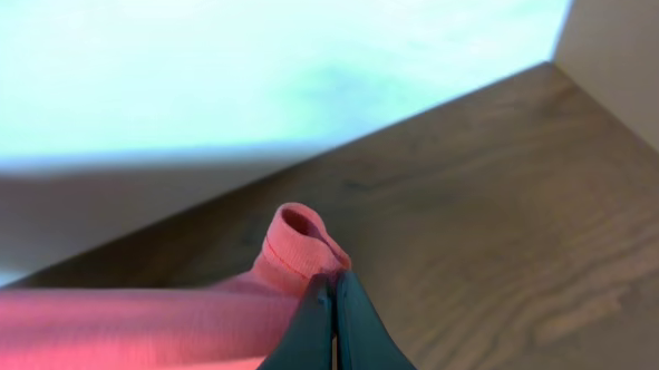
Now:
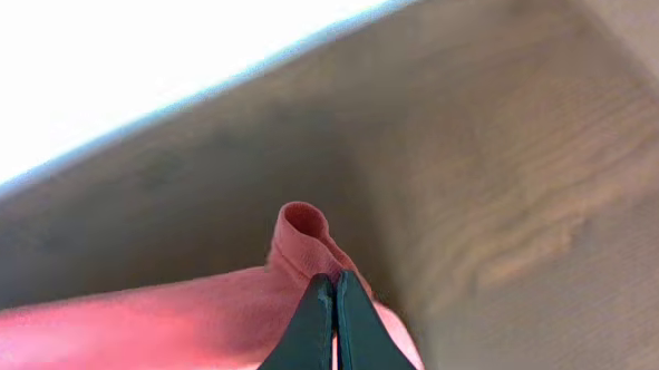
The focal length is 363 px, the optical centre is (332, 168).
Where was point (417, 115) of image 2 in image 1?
[472, 193]
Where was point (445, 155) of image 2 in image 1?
[498, 226]
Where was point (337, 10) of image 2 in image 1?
[404, 111]
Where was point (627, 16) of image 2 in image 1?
[645, 121]
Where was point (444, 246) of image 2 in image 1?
[501, 304]
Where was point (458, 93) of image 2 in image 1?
[506, 176]
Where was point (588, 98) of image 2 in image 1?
[621, 184]
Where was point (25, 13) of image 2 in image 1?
[198, 104]
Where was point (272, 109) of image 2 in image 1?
[349, 184]
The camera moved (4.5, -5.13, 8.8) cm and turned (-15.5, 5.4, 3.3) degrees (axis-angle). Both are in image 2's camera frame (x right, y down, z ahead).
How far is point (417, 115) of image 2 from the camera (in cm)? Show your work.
In image 1: (472, 193)
Lens distortion: small
Corrected for the turn = (472, 193) rotated by (15.5, -5.4, -3.3) degrees = (435, 87)
Disparity in y = 87 - 115 = -28 px
Pixels from centre = 87 - 168 = -81 px
Depth = (focal length * move down - pixels from centre * move ahead) / disparity = (363 * (-5.13) - (-81) * 8.8) / (-28) = (-1862.19 - (-712.8)) / (-28) = -1149.39 / (-28) = 41.0 cm
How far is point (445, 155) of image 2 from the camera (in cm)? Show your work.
In image 1: (498, 226)
Lens distortion: small
Corrected for the turn = (498, 226) rotated by (15.5, -5.4, -3.3) degrees = (458, 118)
Disparity in y = 118 - 155 = -37 px
Pixels from centre = 118 - 168 = -50 px
Depth = (focal length * move down - pixels from centre * move ahead) / disparity = (363 * (-5.13) - (-50) * 8.8) / (-37) = (-1862.19 - (-440)) / (-37) = -1422.19 / (-37) = 38.4 cm
